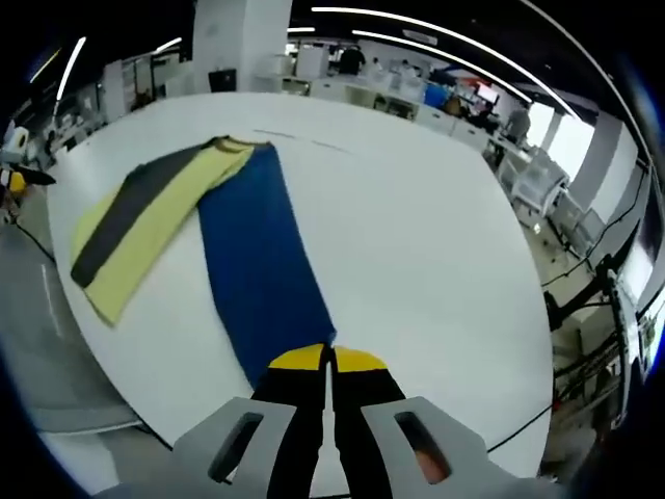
the blue sleeve at 260,264 distance from lens: 22.0 centimetres.
point-to-point distance the blue sleeve at 260,264–point 177,254: 11.1 centimetres.
depth at point 192,246: 23.0 centimetres.
deeper object, point 299,155 vs point 156,285: Point 299,155.
farther one between point 177,254 and point 211,167: Point 211,167.
point 497,327 distance from viewpoint: 20.5 centimetres.
